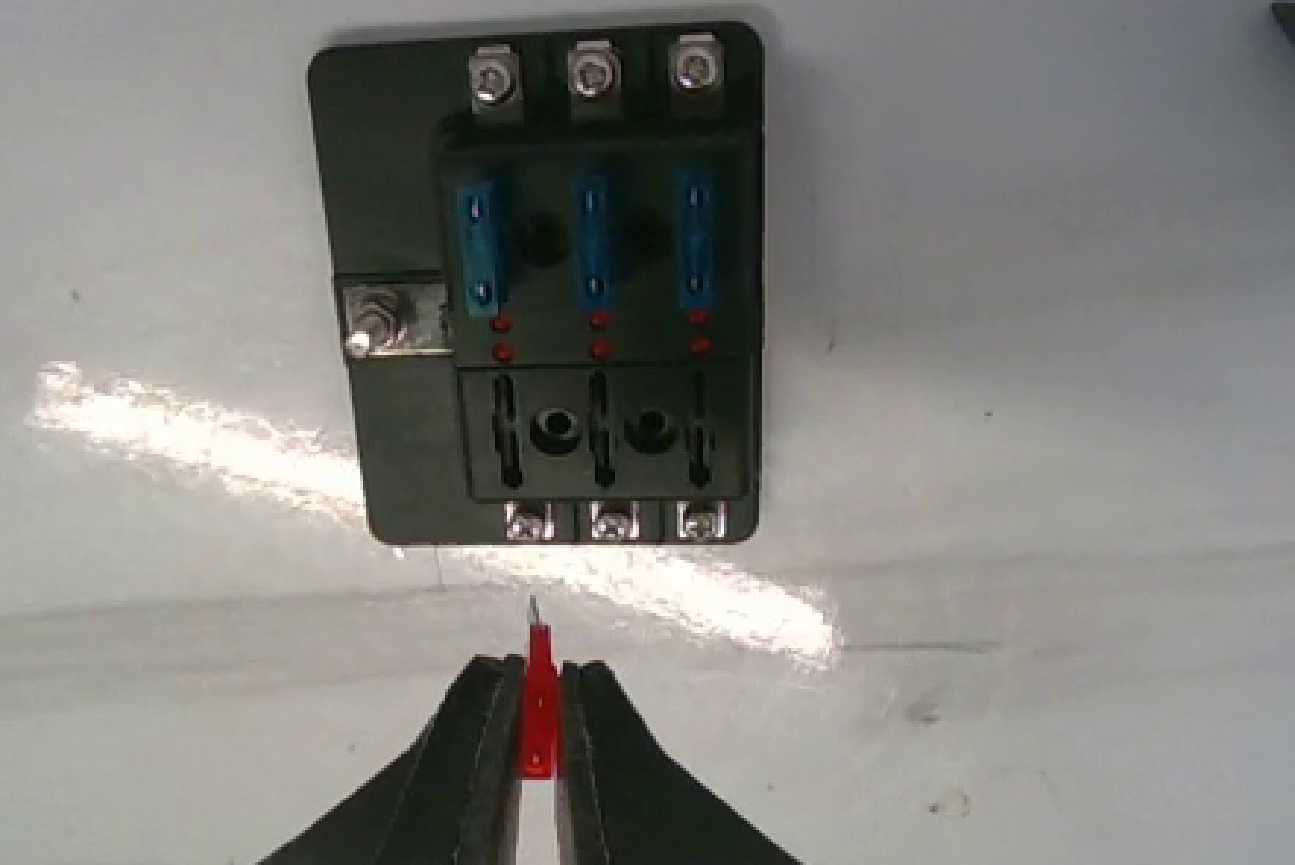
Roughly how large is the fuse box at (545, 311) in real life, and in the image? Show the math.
Real span ≈ 8.4 cm
Endpoints: (534, 29), (555, 542)
Apparent span = sqrt((555 - 534)^2 + (542 - 29)^2) = 513 px
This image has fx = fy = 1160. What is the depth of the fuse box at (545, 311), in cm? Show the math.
Depth = focal length * real span / apparent span = 1160 * 8.4 / 513 = 19.0 cm
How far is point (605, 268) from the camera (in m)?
0.163
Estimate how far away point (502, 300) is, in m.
0.170
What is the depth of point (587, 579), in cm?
21.6
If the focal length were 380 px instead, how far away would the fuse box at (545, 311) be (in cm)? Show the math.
Depth = focal length * real span / apparent span = 380 * 8.4 / 513 = 6.2 cm
